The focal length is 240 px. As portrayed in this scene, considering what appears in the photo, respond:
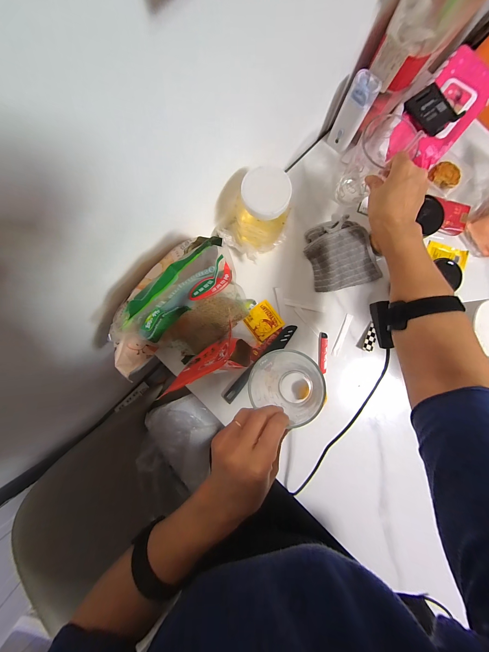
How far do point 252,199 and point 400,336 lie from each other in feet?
0.870

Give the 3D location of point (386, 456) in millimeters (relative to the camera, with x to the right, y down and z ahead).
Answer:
(275, 253, 467)

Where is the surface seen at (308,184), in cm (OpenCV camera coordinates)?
(12.6, -27.9, 47.5)

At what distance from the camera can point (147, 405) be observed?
2.319 feet

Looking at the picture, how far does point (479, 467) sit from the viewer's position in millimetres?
175

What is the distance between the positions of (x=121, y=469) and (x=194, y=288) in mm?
554

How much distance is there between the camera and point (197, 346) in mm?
434

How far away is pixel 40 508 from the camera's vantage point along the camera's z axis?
17.26 inches

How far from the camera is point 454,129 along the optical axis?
42.7 cm

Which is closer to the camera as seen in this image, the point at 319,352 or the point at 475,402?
the point at 475,402

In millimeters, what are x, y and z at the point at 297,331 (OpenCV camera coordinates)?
(106, 11, 481)

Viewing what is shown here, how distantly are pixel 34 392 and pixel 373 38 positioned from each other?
2.835ft

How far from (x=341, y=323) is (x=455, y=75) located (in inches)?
19.14

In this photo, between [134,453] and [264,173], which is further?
[134,453]

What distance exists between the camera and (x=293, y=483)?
1.555 ft

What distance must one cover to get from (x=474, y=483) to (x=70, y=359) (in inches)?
20.79

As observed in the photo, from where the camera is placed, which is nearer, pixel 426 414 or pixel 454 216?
pixel 426 414

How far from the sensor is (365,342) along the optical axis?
0.470 metres

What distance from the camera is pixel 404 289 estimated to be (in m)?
0.294

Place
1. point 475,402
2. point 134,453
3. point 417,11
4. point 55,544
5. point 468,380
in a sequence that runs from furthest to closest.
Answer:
1. point 134,453
2. point 55,544
3. point 417,11
4. point 468,380
5. point 475,402

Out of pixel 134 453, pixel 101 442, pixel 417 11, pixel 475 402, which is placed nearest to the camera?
pixel 475 402

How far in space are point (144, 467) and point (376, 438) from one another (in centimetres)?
54.9

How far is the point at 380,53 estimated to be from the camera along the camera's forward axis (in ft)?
1.137
